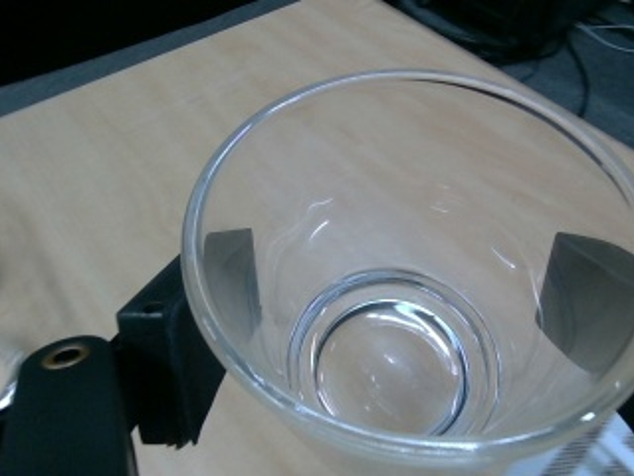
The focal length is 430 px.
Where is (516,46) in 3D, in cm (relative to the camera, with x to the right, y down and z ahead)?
(64.5, -62.0, 133.5)

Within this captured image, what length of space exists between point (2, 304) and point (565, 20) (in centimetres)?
171.7

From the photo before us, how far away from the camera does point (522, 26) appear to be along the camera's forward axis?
50.48 inches

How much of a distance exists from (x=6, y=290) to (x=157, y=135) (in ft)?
0.545

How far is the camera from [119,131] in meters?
0.399

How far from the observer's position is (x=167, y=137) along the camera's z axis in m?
0.393

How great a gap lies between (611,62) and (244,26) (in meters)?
1.459

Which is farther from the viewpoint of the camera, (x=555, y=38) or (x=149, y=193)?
(x=555, y=38)

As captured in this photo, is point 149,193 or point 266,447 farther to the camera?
point 149,193

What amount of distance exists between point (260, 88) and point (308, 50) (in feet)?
0.265

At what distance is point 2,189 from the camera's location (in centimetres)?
36.7

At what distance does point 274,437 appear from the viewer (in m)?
0.248

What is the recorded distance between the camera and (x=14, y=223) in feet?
1.137

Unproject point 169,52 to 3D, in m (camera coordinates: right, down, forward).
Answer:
(-0.154, -0.196, 0.468)

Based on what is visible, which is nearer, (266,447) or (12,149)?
(266,447)

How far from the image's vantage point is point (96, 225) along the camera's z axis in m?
0.340

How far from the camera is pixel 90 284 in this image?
310 mm
